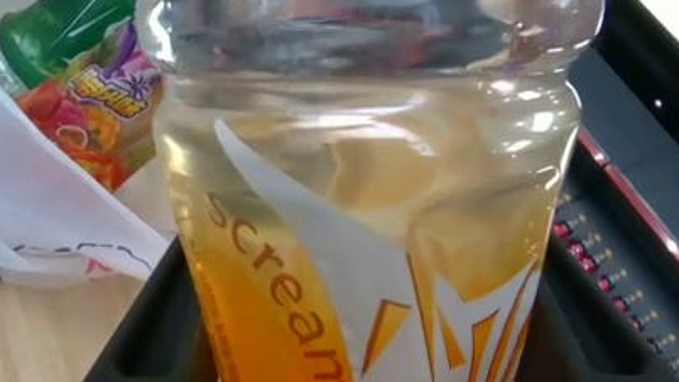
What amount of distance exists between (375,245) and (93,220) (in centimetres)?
19.1

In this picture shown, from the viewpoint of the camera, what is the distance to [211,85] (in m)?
0.07

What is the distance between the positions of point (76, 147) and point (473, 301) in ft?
0.76

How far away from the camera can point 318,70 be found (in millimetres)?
71

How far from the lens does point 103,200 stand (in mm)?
230

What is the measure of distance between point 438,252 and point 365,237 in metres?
0.01

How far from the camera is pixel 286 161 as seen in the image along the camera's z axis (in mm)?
69

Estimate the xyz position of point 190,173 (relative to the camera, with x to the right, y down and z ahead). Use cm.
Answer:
(-2.0, -0.2, 7.4)

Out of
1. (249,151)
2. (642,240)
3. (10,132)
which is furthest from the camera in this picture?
(642,240)

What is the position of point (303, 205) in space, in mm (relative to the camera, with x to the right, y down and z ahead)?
(-4, 2, 69)

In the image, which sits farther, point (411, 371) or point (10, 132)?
point (10, 132)

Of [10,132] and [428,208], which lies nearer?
[428,208]

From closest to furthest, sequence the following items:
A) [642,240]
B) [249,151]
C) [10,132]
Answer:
[249,151] < [10,132] < [642,240]

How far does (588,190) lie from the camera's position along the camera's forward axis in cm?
203.0

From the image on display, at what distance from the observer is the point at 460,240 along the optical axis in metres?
0.07

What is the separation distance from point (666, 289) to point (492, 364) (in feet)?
6.91

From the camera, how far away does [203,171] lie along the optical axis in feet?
0.24

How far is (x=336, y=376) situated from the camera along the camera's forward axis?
78 millimetres

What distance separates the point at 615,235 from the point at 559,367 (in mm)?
2099

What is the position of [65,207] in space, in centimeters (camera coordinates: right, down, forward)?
(-11.1, 0.7, 22.2)

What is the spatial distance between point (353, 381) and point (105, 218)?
0.604 ft

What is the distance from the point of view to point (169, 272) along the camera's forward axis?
0.10 meters

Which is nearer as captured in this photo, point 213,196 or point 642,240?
point 213,196
